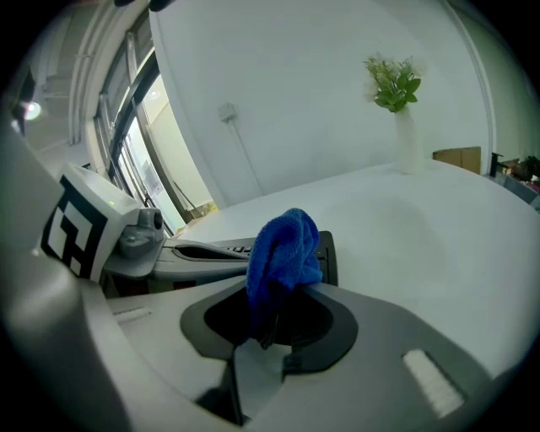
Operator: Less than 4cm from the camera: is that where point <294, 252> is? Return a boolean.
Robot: false
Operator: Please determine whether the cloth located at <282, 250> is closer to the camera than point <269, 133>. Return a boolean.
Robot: true
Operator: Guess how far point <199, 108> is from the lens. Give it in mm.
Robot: 568mm
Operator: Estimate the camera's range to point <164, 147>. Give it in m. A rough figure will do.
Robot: 1.10m
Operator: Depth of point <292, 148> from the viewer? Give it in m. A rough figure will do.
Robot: 0.59m
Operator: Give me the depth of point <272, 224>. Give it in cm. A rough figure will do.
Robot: 8cm
